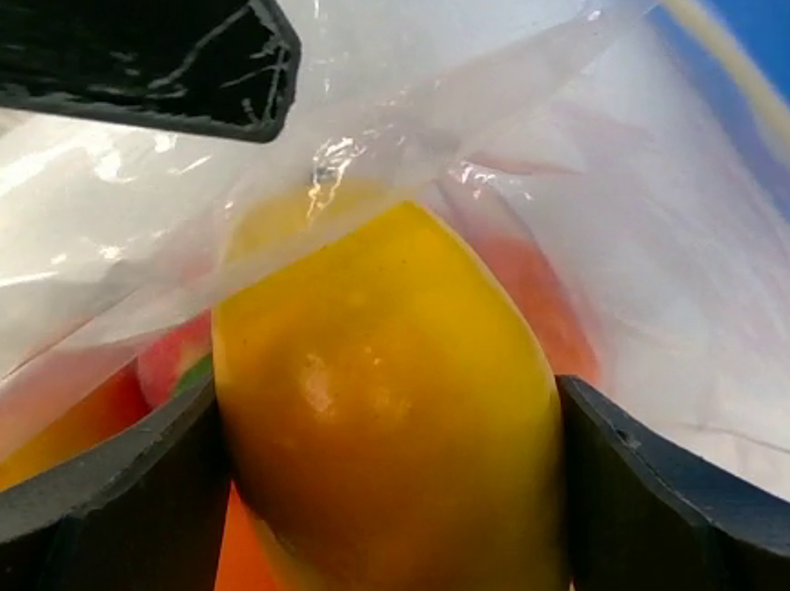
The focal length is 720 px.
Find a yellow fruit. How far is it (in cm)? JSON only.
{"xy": [375, 362], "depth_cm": 10.9}
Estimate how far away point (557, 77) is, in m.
0.294
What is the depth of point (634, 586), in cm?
9.7
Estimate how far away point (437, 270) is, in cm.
11.8
